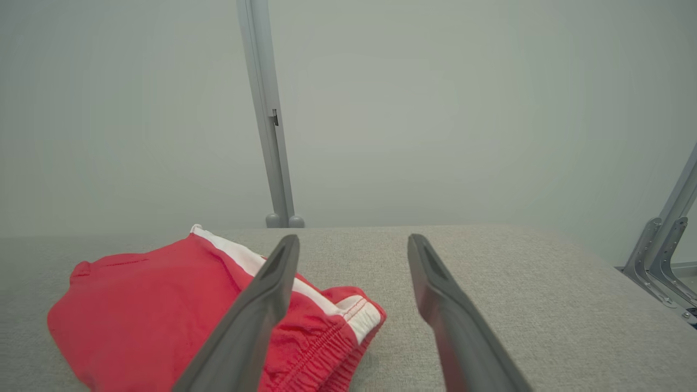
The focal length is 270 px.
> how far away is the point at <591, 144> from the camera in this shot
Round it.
The depth is 60 cm.
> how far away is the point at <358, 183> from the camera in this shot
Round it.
The depth is 66 cm.
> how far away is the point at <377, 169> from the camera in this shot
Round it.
The depth is 65 cm.
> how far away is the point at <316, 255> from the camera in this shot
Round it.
The depth is 33 cm.
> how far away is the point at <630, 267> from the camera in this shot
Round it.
The depth is 72 cm.
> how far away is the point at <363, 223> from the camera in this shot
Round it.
The depth is 72 cm.
